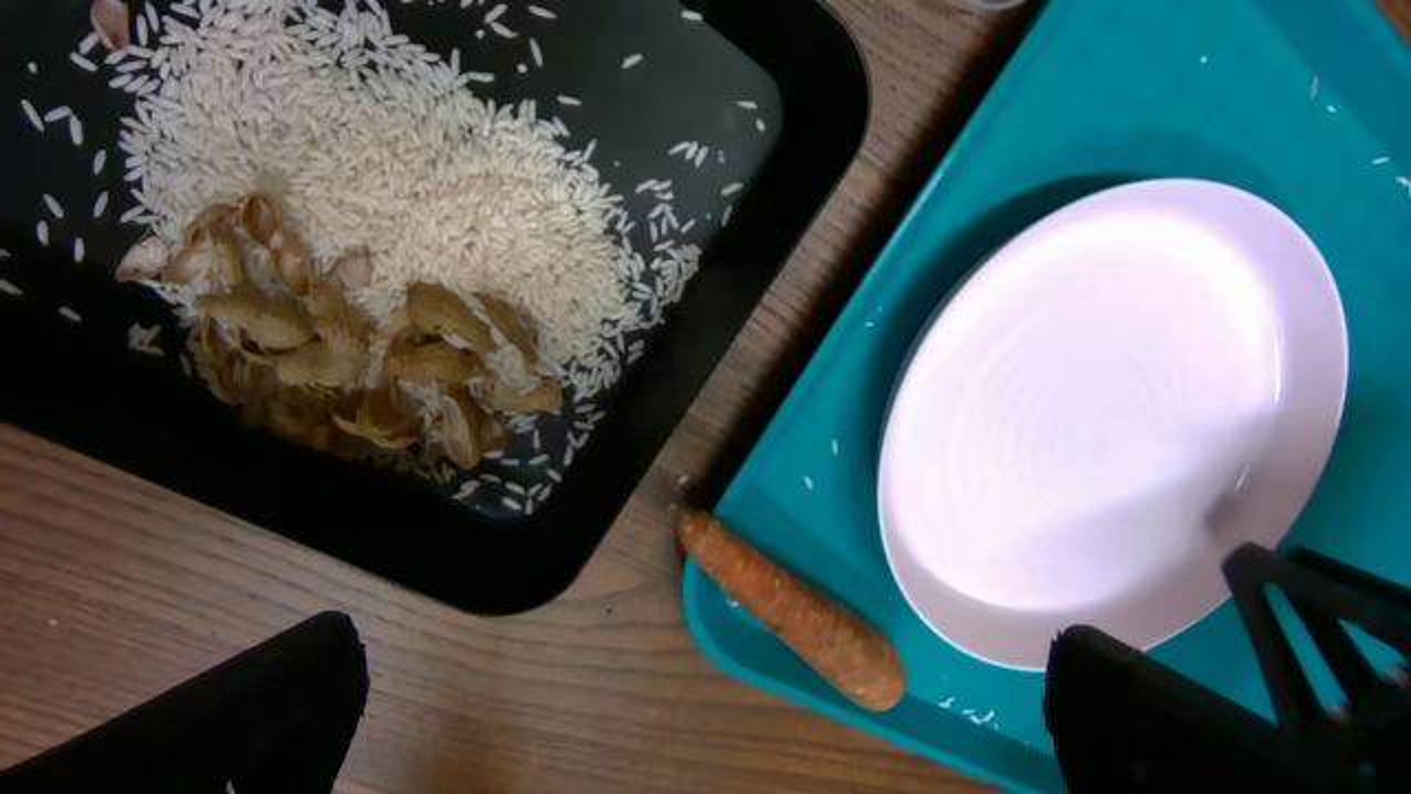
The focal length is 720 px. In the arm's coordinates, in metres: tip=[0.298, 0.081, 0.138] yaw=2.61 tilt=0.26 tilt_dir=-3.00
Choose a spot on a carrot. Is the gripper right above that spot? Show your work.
Carrot: at (845, 649)
Going straight down, the gripper lands at: (613, 373)
Error right in the image: about 0.075 m
Error up in the image: about -0.095 m
Image right, in the arm's axes = (cos(yaw), sin(yaw)) = (cos(2.61), sin(2.61)) = (-0.862, 0.507)
Image up, in the arm's axes = (-sin(yaw), cos(yaw)) = (-0.507, -0.862)
Move = error right * image right + error up * image up = 0.075 * (-0.862, 0.507) + (-0.095) * (-0.507, -0.862) = (-0.016, 0.120) m
Target = tip + move = (0.298, 0.081) + (-0.016, 0.120) = (0.282, 0.201) m
Distance to move = sqrt((-0.016)^2 + 0.120^2) = 0.121 m
Lined up (within 0.02 m)? 0.121 >= 0.02, so no
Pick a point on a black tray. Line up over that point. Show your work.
Black tray: at (104, 398)
Going straight down, the gripper lands at: (613, 373)
Error right in the image: about -0.139 m
Error up in the image: about 0.002 m
Image right, in the arm's axes = (cos(yaw), sin(yaw)) = (cos(2.61), sin(2.61)) = (-0.862, 0.507)
Image up, in the arm's axes = (-sin(yaw), cos(yaw)) = (-0.507, -0.862)
Move = error right * image right + error up * image up = -0.139 * (-0.862, 0.507) + 0.002 * (-0.507, -0.862) = (0.119, -0.072) m
Target = tip + move = (0.298, 0.081) + (0.119, -0.072) = (0.417, 0.009) m
Distance to move = sqrt(0.119^2 + (-0.072)^2) = 0.139 m
Already lined up (within 0.02 m)? 0.139 >= 0.02, so no
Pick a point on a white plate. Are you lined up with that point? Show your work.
White plate: at (1114, 417)
Going straight down, the gripper lands at: (613, 373)
Error right in the image: about 0.185 m
Error up in the image: about -0.022 m
Image right, in the arm's axes = (cos(yaw), sin(yaw)) = (cos(2.61), sin(2.61)) = (-0.862, 0.507)
Image up, in the arm's axes = (-sin(yaw), cos(yaw)) = (-0.507, -0.862)
Move = error right * image right + error up * image up = 0.185 * (-0.862, 0.507) + (-0.022) * (-0.507, -0.862) = (-0.148, 0.113) m
Target = tip + move = (0.298, 0.081) + (-0.148, 0.113) = (0.150, 0.194) m
Distance to move = sqrt((-0.148)^2 + 0.113^2) = 0.186 m
Lined up (within 0.02 m)? 0.186 >= 0.02, so no
